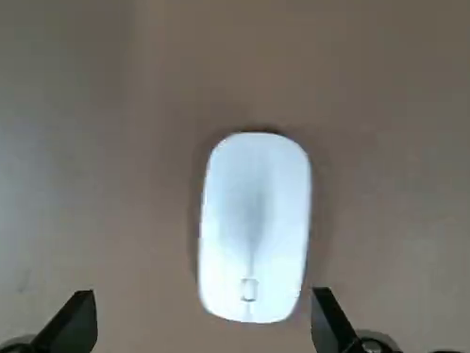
Q: With depth held fixed, what translation aligns the gripper with the white mouse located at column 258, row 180?
1. 1.0 in right; 1.5 in down 2. 1.0 in left; 1.5 in up 3. 1.0 in left; 1.5 in down 4. 1.0 in right; 1.5 in up
A: 4
Q: How far must you still advance to be level with the white mouse?
1. 3.5 in 2. 2.4 in
A: 2
